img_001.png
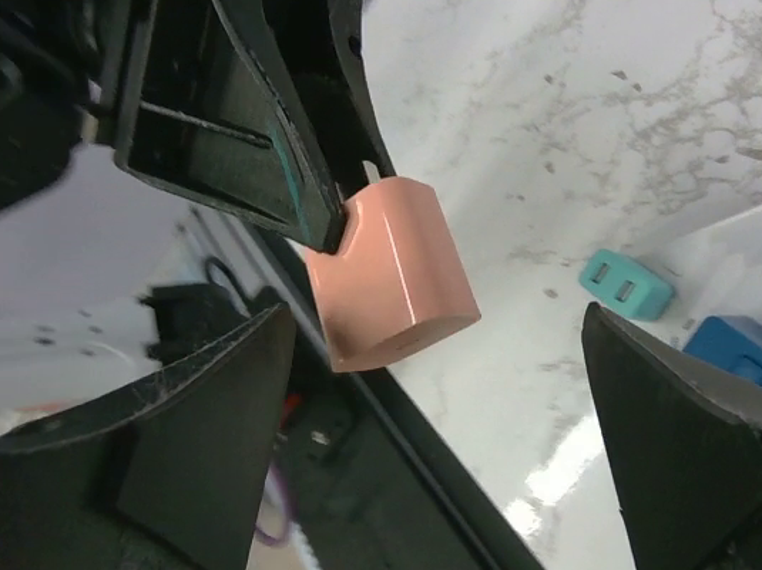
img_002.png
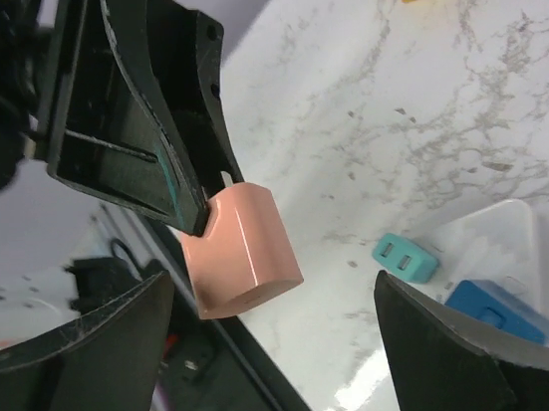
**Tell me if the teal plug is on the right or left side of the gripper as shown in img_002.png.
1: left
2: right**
2

